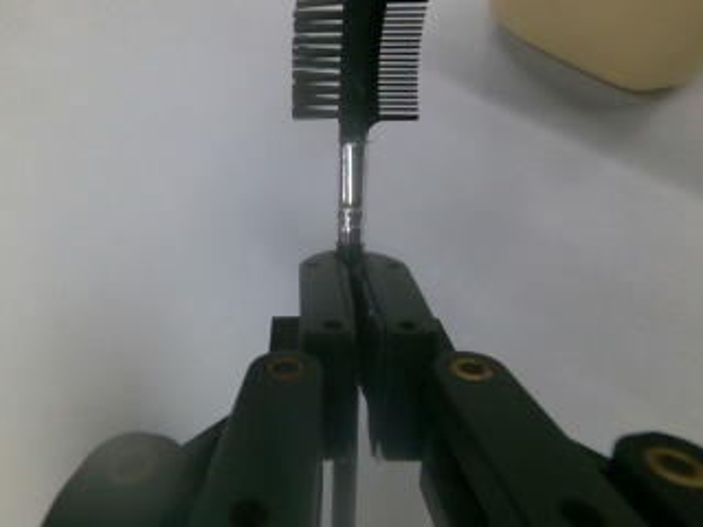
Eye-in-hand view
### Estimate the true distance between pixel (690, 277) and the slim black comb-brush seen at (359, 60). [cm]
About 13.8 centimetres apart.

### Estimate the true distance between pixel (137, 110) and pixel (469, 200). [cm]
About 15.9 centimetres apart.

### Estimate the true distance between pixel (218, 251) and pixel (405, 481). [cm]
About 11.0 centimetres apart.

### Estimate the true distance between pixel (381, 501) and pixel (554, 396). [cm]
About 6.5 centimetres apart.

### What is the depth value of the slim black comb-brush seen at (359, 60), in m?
It's about 0.087 metres away.

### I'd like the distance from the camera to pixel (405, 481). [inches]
6.1 inches.

